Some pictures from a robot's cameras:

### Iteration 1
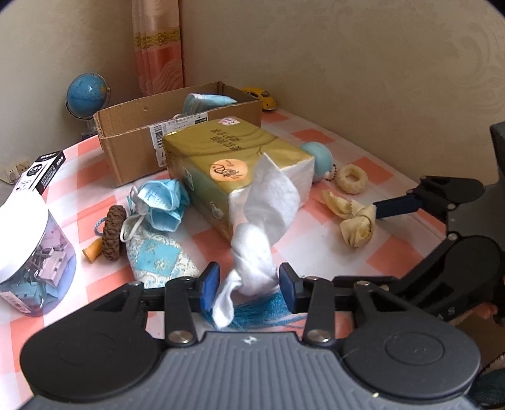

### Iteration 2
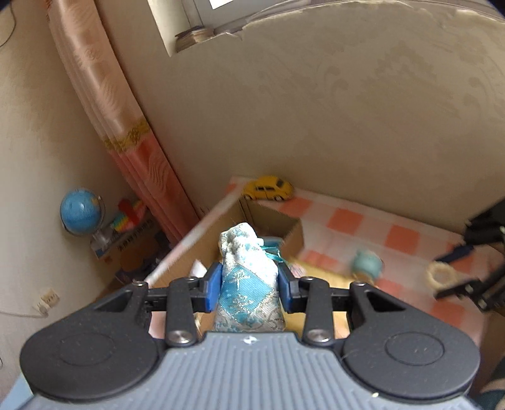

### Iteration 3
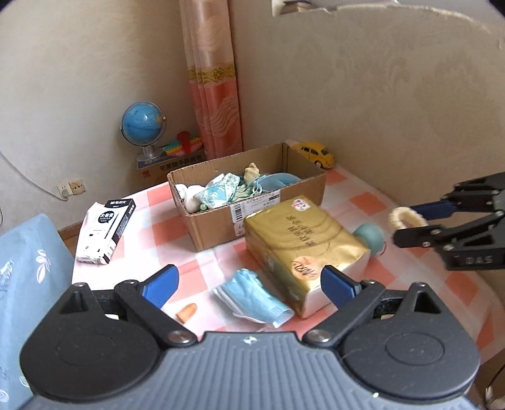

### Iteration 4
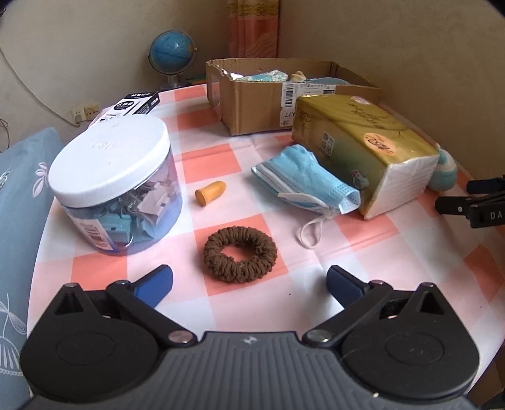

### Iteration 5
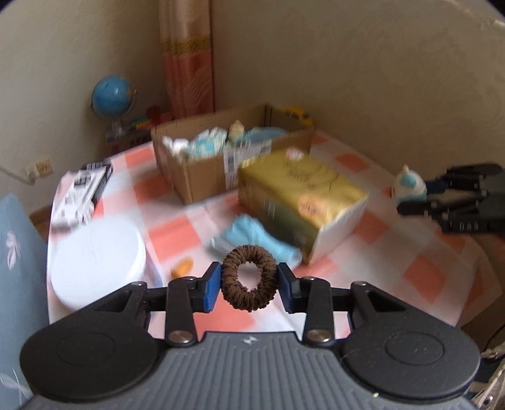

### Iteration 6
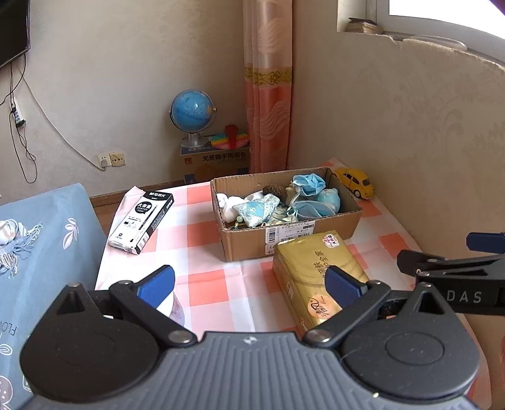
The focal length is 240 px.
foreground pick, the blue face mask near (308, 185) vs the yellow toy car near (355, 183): The blue face mask
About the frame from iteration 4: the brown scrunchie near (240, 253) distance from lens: 16.3 centimetres
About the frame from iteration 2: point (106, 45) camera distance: 51.1 centimetres
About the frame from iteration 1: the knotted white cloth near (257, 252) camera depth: 13.7 centimetres
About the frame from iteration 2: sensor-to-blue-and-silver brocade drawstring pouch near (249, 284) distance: 12.4 centimetres
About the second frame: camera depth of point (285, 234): 39.7 centimetres
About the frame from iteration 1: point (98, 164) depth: 30.3 centimetres
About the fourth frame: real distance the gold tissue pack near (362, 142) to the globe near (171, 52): 95.2 centimetres
